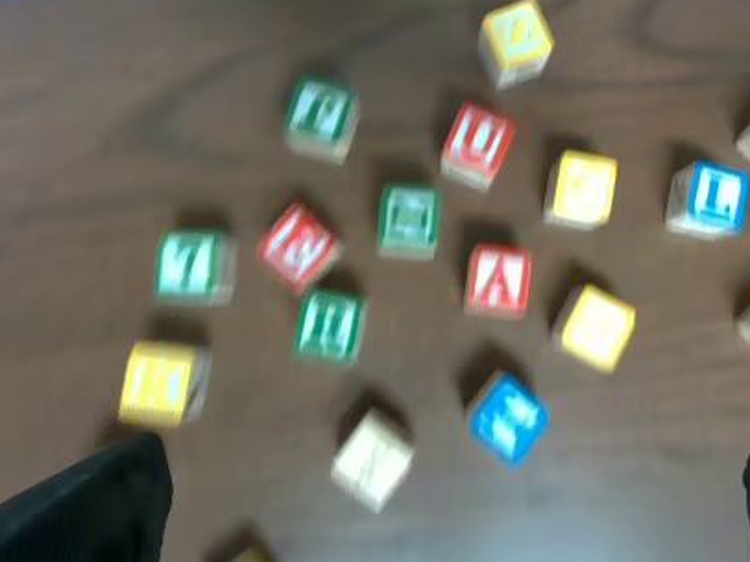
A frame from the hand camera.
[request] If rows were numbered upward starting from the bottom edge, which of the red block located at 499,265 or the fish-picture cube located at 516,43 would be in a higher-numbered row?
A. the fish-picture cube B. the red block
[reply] A
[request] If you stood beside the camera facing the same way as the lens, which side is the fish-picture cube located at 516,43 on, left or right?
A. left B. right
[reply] B
